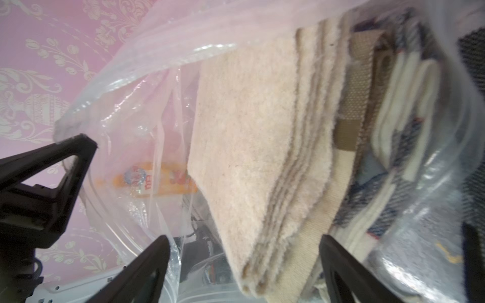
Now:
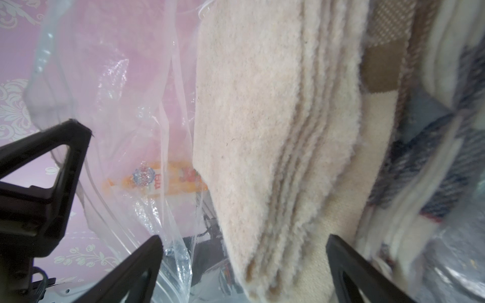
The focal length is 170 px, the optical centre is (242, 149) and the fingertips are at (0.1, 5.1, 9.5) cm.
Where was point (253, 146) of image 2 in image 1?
[253, 175]
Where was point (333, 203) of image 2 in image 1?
[309, 223]
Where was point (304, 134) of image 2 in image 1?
[292, 172]
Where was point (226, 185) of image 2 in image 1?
[226, 199]
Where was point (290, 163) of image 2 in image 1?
[281, 193]
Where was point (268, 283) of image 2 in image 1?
[258, 280]
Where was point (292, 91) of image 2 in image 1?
[286, 141]
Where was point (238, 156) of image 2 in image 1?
[239, 178]
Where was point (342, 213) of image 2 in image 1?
[314, 230]
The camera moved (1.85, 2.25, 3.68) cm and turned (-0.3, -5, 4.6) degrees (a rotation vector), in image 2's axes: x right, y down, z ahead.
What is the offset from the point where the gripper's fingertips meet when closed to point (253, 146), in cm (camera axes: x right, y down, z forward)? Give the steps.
Same point in image 1: (253, 175)
Lens distortion: small, but non-square pixels can throw off triangulation
Depth ~ 12.8 cm
Right of the camera = (x - centre x) * depth / focal length = (253 - 242) * 12.8 / 170 = 0.8 cm
Down from the camera = (y - centre y) * depth / focal length = (146 - 149) * 12.8 / 170 = -0.2 cm
From the fingertips = (right, down, depth) - fingertips = (0.8, -0.2, 12.8) - (0.1, 5.1, 9.5) = (0.7, -5.3, 3.3) cm
Between the fingers? no
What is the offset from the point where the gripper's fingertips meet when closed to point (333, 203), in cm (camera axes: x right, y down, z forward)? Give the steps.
Same point in image 1: (309, 223)
Lens distortion: small, but non-square pixels can throw off triangulation
Depth ~ 10.8 cm
Right of the camera ~ 5.8 cm
Down from the camera ~ 3.2 cm
From the fingertips = (right, down, depth) - fingertips = (5.8, 3.2, 10.8) - (0.1, 5.1, 9.5) = (5.7, -1.9, 1.3) cm
Between the fingers? no
